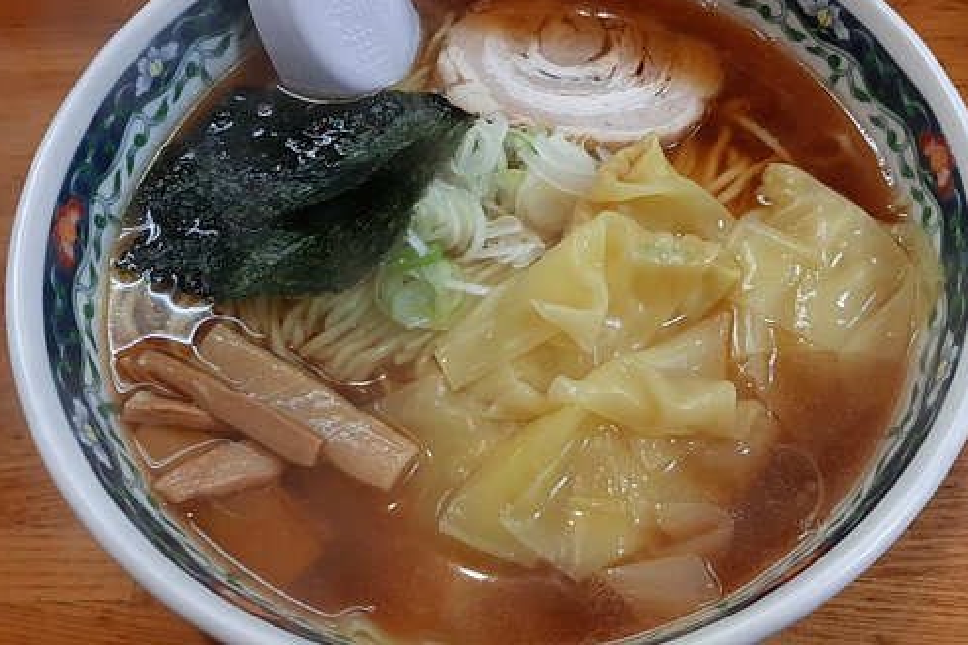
In the real world, the longest dimension of the nori seaweed sheet near (290, 191) is about 8.1 cm.
In the real world, the longest dimension of the bamboo shoot strip near (311, 408) is about 4.9 cm.
In the real world, the longest dimension of the chashu pork slice near (577, 69) is about 6.6 cm.
The segment joining the bamboo shoot strip near (311, 408) and the nori seaweed sheet near (290, 191) has a length of 4.7 cm.
